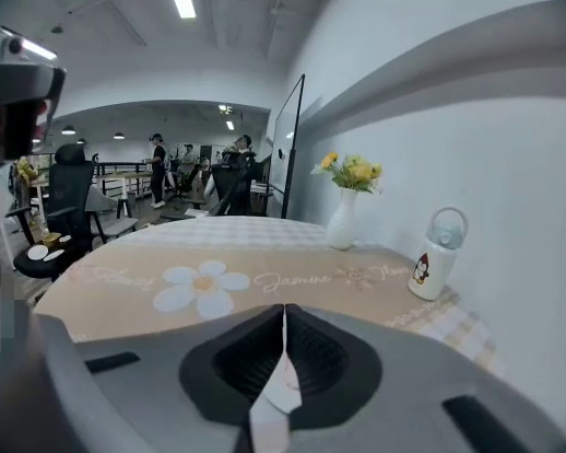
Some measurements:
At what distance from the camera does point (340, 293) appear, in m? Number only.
0.325
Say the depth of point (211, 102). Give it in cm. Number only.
231.1
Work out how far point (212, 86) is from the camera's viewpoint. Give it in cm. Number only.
218.2
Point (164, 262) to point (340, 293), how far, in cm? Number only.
40.5
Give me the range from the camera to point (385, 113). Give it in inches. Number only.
25.2
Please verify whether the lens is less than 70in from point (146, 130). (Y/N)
N
